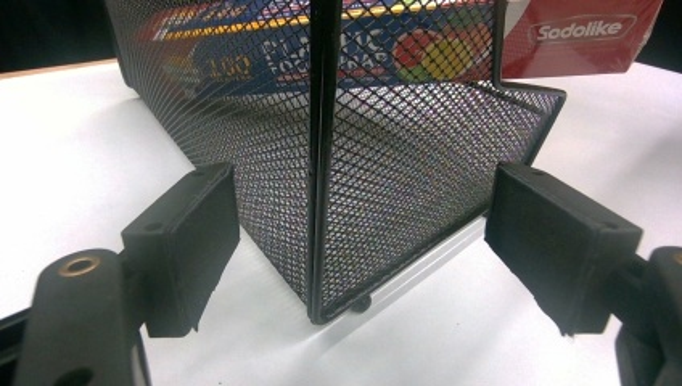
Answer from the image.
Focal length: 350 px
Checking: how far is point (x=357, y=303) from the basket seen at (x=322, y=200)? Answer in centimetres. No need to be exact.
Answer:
Somewhere around 7 centimetres.
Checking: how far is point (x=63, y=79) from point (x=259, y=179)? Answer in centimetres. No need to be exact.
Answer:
Somewhere around 35 centimetres.
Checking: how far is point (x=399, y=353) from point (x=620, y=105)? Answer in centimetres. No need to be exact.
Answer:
Somewhere around 46 centimetres.
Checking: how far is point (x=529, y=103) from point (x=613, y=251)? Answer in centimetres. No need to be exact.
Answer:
Somewhere around 13 centimetres.
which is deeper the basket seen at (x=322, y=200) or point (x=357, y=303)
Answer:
I think point (x=357, y=303).
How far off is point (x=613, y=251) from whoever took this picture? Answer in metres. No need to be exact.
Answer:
The depth is 0.07 metres.
